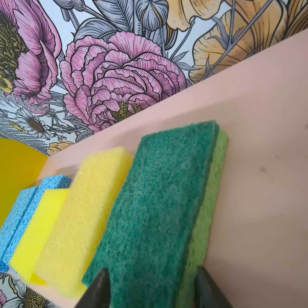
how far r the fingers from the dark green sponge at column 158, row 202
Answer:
Roughly 37 mm.
